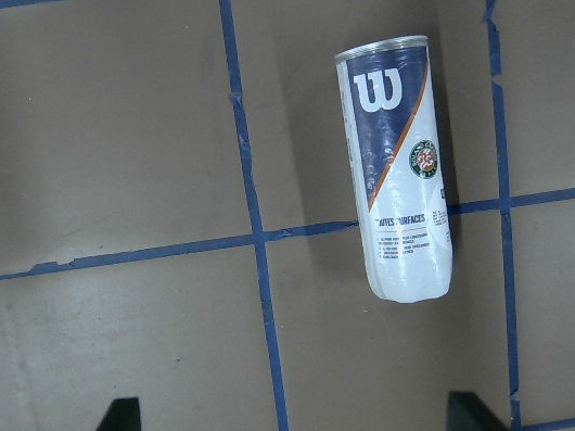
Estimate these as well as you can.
My hand camera: how far up or down to the can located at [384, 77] from my aim, in metres? Leave out the unit. Count down as positive. -0.151
How far forward must the end effector still travel before its fingertips draw even with the can, in metres? Leave out the unit. 0.244
lateral delta fingertips to the can
(Unit: metres) Leave out the unit. Positive means left. -0.089
